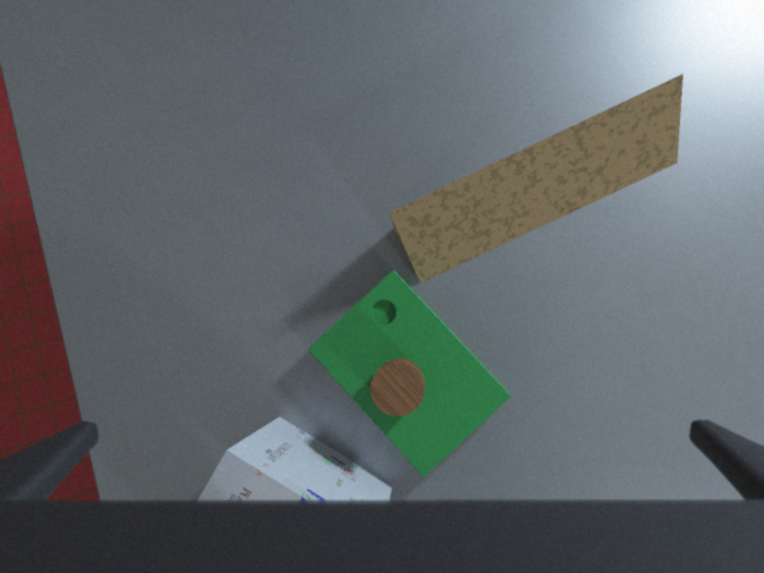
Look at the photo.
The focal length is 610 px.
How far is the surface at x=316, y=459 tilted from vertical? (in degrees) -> 0
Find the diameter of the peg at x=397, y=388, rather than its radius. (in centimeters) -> 2.6
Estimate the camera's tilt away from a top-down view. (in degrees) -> 5
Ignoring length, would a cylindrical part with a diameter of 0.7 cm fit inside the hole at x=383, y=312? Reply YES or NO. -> YES.
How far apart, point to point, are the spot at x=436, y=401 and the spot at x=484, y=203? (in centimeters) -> 10.4
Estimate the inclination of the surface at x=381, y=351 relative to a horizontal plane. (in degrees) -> 0
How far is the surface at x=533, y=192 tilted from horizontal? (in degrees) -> 53
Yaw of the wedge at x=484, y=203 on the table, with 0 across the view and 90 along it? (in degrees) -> 25
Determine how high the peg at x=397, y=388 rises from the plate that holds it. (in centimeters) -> 2.8
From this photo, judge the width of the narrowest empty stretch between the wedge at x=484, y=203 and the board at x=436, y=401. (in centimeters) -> 0.6
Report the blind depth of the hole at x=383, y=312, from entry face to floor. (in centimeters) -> 0.3
